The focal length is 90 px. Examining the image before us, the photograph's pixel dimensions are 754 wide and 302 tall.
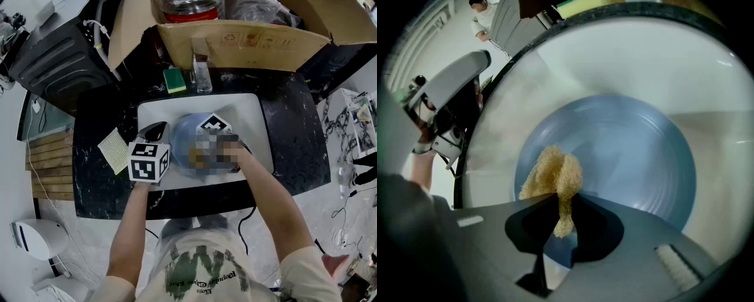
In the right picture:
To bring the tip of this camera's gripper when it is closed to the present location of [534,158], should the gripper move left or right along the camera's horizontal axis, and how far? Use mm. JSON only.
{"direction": "left", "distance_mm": 51}

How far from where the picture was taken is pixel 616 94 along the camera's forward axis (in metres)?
0.130

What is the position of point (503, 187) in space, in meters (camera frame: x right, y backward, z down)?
(-0.155, -0.181, 0.093)

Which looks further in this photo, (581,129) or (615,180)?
(581,129)

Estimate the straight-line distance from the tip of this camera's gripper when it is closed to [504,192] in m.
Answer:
0.172

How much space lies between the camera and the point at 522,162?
6.06 inches

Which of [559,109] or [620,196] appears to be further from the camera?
[559,109]

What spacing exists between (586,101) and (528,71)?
0.154 metres

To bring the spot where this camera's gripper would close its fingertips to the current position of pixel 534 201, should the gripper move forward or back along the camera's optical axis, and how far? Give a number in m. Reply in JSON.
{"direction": "back", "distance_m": 0.034}

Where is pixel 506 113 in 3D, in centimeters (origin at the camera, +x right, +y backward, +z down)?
(-13.5, -17.1, -8.1)

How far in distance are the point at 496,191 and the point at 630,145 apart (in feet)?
1.031

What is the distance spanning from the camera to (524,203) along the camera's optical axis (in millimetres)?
66

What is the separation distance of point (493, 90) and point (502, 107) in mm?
41

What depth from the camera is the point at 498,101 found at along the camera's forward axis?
0.500ft

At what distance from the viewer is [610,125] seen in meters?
0.141

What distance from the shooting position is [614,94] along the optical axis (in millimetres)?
132

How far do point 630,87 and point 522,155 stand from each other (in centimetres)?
21.9

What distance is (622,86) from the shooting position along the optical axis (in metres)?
0.114

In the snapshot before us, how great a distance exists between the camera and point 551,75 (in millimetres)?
176

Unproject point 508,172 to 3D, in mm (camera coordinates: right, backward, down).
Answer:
(-134, -181, 54)

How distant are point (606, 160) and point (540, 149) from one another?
11.5 centimetres

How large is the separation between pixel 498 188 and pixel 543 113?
21.7 cm

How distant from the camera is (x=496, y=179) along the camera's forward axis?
0.184 metres

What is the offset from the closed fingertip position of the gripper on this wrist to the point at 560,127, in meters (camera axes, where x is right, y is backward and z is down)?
(-0.004, -0.054, -0.093)

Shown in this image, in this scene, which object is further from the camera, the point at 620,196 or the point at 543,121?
the point at 543,121
